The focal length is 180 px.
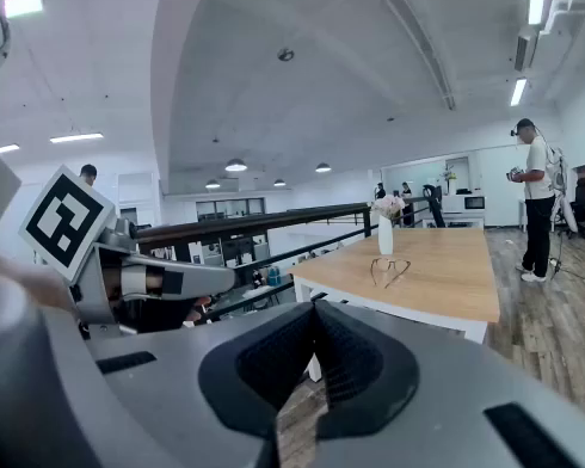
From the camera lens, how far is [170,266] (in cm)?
14.0

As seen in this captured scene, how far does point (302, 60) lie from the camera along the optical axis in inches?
81.26

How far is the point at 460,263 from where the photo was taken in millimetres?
518

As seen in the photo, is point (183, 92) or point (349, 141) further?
point (349, 141)

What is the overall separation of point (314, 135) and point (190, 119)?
10.667 feet

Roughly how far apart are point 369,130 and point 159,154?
17.449 ft

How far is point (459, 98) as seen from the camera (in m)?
2.454

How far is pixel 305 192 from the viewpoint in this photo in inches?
264.37

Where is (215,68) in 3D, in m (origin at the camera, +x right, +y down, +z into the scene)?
(-1.282, -2.456, 2.021)

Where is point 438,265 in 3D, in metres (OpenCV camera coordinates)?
(0.553, 0.138, 0.560)

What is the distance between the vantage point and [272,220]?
901mm

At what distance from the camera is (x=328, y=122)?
13.358ft

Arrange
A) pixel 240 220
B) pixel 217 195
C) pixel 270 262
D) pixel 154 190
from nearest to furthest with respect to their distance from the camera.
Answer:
pixel 240 220
pixel 270 262
pixel 154 190
pixel 217 195

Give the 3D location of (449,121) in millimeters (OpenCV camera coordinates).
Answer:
(4190, -2980, 3164)

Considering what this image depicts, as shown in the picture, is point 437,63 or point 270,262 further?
point 437,63

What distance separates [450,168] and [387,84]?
10.290 feet

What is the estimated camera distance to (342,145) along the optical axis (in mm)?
5239

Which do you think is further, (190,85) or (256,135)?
(256,135)

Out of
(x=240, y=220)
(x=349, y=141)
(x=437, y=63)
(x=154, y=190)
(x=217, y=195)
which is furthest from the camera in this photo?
(x=217, y=195)

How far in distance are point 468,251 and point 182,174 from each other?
257.43 inches

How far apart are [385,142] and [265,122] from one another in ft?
11.827

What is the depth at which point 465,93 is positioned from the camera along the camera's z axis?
2.229 m

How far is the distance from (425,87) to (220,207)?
7058mm
